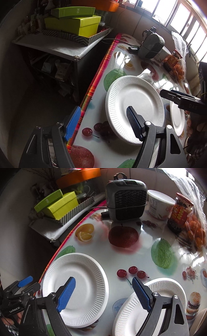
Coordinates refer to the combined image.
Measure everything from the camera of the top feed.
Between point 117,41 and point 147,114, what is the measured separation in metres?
0.341

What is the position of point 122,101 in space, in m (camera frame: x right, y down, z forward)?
(0.044, 0.034, 0.171)

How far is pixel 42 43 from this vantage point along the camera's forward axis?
0.244 metres

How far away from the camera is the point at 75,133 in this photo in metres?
0.123

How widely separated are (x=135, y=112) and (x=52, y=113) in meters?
0.791

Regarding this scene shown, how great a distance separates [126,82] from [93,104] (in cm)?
9.8

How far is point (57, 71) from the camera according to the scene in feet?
1.438

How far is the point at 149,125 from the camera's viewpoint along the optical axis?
0.215 feet

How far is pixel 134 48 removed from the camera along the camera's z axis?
30.4 cm

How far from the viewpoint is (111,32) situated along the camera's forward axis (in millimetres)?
523

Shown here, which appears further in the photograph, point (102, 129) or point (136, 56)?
point (136, 56)

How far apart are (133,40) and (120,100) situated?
41.4 centimetres

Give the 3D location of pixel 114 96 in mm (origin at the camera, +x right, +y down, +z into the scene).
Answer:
(24, 21, 163)

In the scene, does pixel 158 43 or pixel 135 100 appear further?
pixel 158 43

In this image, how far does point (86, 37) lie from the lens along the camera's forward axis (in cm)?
24.0

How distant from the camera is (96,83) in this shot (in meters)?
0.189

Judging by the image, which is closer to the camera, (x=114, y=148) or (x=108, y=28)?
(x=114, y=148)
